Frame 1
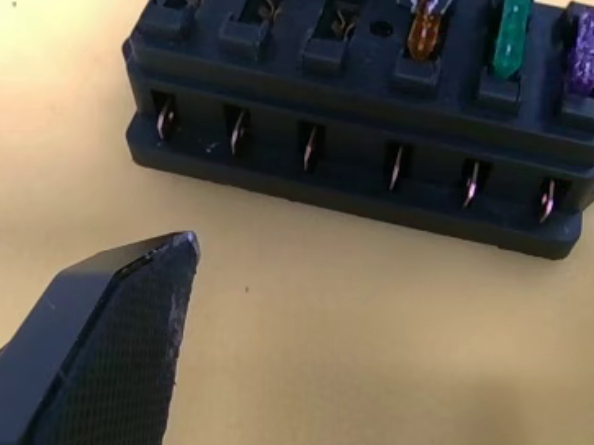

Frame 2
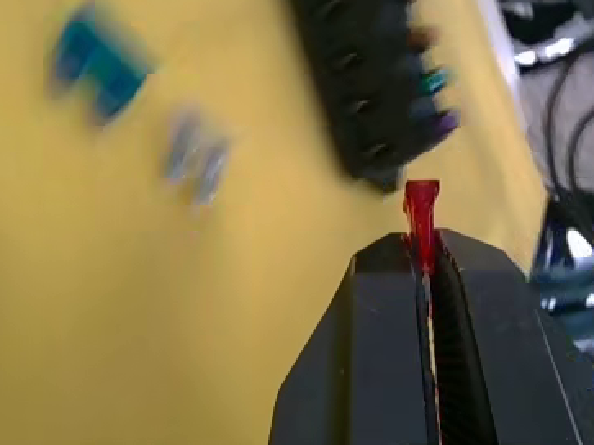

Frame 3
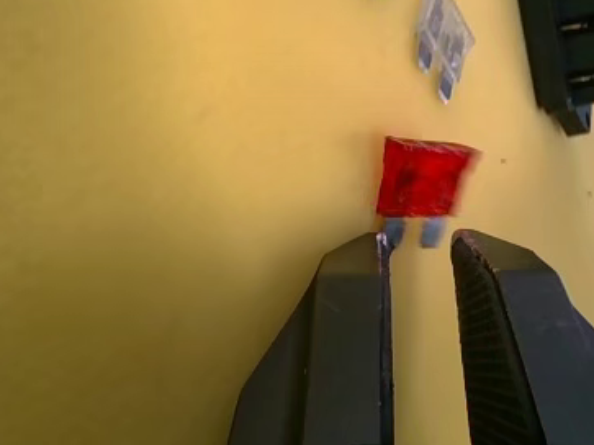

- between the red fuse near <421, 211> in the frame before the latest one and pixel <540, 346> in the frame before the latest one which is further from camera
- The red fuse near <421, 211> in the frame before the latest one.
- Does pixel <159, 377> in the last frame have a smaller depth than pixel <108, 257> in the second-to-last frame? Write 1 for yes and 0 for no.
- 1
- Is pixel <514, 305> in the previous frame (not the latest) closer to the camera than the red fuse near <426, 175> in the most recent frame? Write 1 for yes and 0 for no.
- 1
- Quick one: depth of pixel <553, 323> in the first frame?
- 11.8 cm.
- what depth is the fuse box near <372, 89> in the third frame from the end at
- 11.3 cm.
